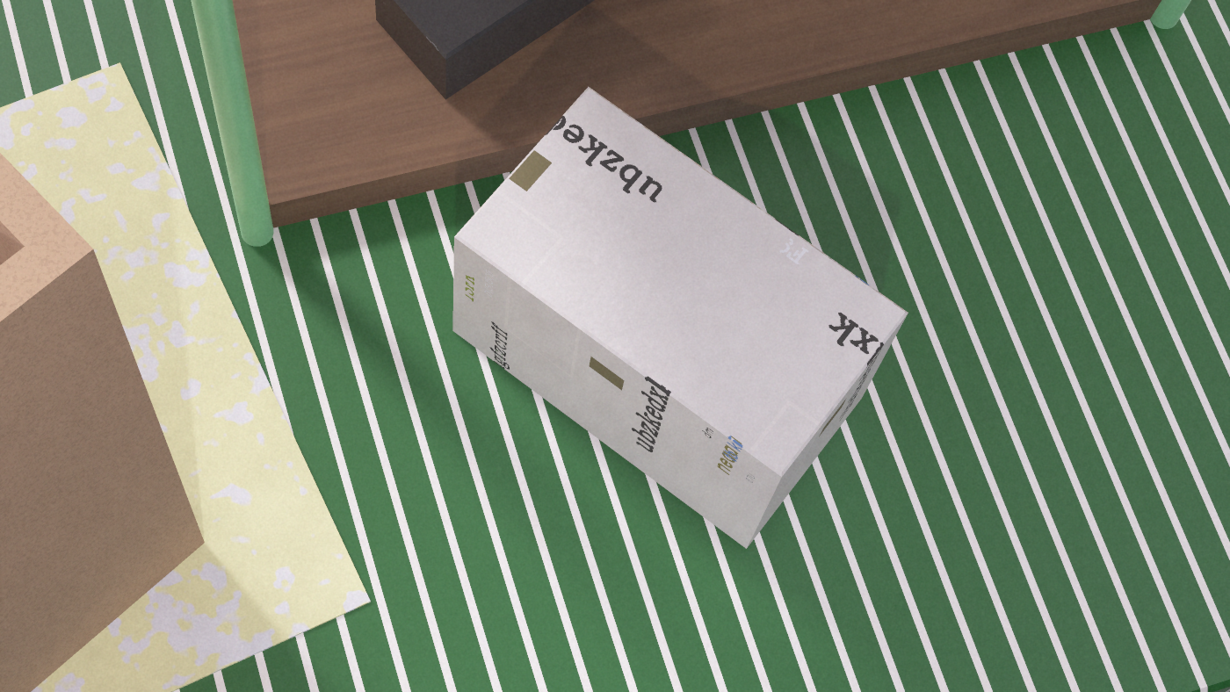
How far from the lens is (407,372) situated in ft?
2.178

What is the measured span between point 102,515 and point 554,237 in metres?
0.153

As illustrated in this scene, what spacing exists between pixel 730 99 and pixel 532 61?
0.225 feet

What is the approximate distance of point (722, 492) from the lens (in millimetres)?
623

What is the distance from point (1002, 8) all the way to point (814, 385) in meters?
0.194

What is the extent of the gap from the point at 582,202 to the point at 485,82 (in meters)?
0.096

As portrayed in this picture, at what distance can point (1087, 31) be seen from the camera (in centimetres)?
73.0

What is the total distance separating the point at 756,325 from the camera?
59.8cm

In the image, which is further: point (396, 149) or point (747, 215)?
point (396, 149)

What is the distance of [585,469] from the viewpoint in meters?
0.656

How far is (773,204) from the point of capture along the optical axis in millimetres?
697

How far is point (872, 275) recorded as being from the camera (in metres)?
0.690

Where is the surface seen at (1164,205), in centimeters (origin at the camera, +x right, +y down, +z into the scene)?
(19.1, -4.9, 70.9)

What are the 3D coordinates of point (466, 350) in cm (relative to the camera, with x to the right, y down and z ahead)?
(-4.9, 0.2, 66.8)

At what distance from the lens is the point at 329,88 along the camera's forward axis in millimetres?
681

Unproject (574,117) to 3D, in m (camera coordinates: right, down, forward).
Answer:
(-0.012, -0.070, 0.619)

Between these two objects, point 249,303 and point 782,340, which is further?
point 249,303

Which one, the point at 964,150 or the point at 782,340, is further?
the point at 964,150

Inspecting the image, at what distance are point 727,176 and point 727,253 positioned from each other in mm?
99

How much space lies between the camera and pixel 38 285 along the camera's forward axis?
42.9 cm

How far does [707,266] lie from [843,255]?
10.2 cm
